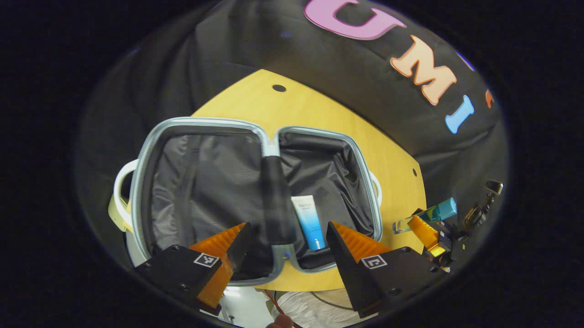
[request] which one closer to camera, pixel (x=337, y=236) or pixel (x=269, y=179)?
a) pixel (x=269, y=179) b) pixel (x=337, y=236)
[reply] b
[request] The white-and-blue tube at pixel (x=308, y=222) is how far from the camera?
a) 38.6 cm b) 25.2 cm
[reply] b
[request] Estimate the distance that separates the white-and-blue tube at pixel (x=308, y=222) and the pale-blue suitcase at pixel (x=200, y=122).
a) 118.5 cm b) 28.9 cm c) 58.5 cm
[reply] b
